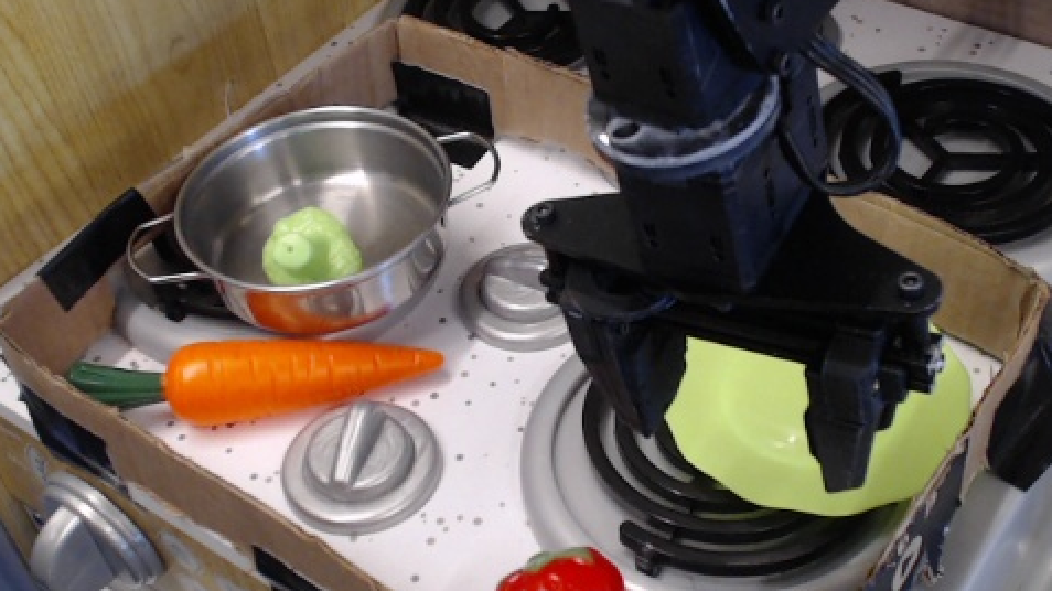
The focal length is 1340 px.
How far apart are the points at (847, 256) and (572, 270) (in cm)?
6.9
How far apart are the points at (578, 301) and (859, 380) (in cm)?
7.1
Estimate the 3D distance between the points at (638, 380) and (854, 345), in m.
0.068
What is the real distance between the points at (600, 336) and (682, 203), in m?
0.057
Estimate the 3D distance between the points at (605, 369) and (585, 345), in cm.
0.9
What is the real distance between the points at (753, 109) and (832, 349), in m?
0.061
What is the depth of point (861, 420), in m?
0.299
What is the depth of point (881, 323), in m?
0.291
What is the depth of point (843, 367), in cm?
29.1
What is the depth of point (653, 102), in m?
0.259
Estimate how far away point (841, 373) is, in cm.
29.1
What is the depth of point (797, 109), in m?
0.289
